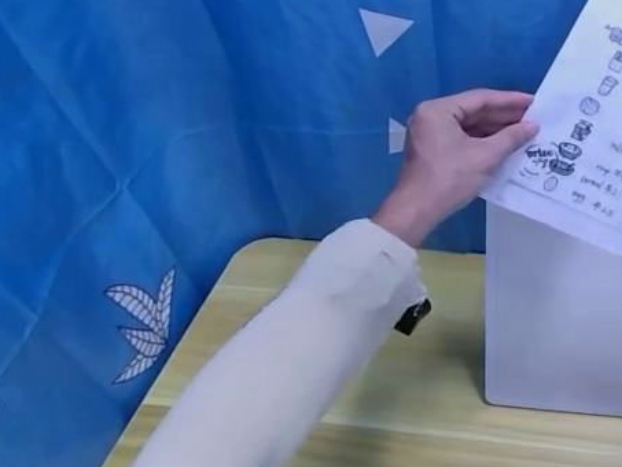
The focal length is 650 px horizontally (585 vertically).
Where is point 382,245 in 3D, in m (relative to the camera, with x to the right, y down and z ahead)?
(0.041, 0.008, 0.394)

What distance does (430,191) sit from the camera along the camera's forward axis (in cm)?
41.2

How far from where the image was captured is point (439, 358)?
2.354 ft

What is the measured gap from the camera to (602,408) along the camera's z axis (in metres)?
0.613

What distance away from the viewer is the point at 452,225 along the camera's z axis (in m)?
0.726

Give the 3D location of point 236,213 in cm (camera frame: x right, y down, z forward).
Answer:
(-9.3, -3.0, 90.9)

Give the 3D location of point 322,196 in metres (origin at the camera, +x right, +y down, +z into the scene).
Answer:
(0.013, -0.051, 0.826)

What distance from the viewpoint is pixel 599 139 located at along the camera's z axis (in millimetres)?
437

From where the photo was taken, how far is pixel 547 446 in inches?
24.43

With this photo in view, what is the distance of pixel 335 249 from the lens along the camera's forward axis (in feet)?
1.323

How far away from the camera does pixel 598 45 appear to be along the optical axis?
40.5cm

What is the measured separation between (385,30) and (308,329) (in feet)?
1.148

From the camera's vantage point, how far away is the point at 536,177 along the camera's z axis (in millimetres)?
466
